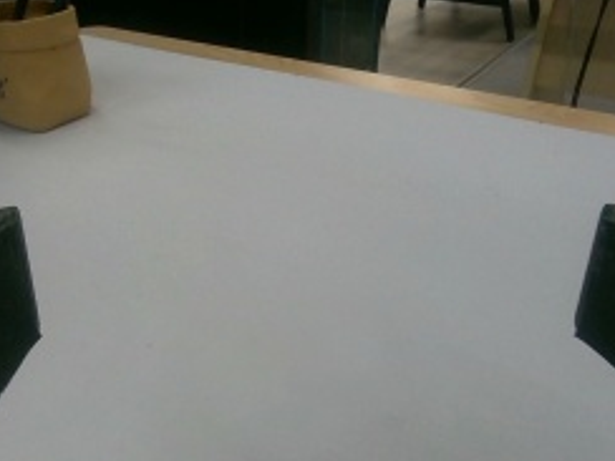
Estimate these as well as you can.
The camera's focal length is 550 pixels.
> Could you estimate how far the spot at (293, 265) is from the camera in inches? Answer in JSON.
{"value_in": 10.0}
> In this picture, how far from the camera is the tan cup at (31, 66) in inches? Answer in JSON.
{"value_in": 13.9}
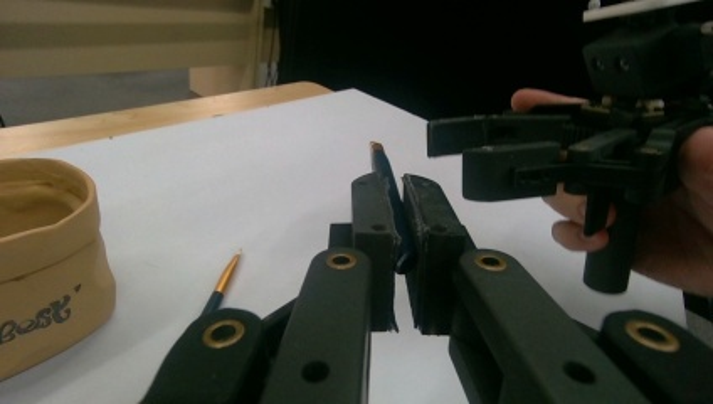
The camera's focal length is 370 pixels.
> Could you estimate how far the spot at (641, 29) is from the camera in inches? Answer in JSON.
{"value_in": 6.8}
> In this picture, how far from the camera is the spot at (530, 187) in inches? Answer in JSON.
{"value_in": 6.4}
